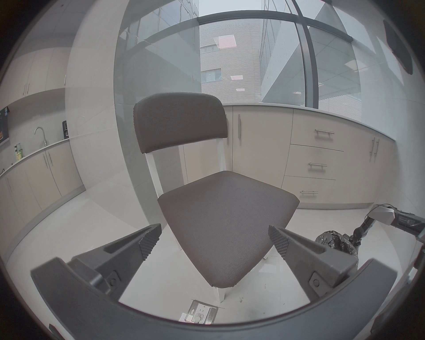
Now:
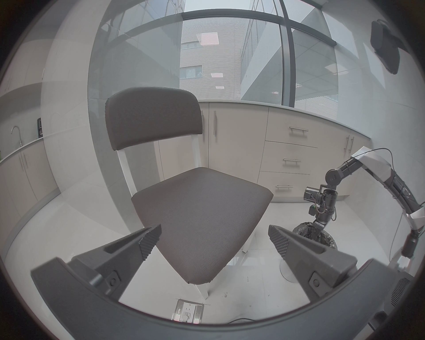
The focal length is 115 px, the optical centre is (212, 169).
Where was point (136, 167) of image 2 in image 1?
[161, 169]
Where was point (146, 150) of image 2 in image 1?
[171, 153]
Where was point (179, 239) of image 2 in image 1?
[205, 242]
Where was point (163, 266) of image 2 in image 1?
[182, 266]
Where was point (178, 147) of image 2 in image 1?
[203, 150]
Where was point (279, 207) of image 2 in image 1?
[306, 214]
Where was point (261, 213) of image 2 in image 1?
[288, 220]
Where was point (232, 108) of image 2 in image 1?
[256, 111]
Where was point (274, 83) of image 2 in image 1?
[296, 83]
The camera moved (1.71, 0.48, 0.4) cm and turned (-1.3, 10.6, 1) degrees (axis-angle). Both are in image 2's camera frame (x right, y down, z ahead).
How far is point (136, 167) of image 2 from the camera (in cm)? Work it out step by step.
Same point in image 1: (161, 169)
Lens distortion: too large to triangulate
Depth by eye: about 63.1 cm
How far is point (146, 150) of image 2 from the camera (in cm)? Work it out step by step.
Same point in image 1: (171, 153)
Lens distortion: too large to triangulate
Depth by eye: about 72.3 cm
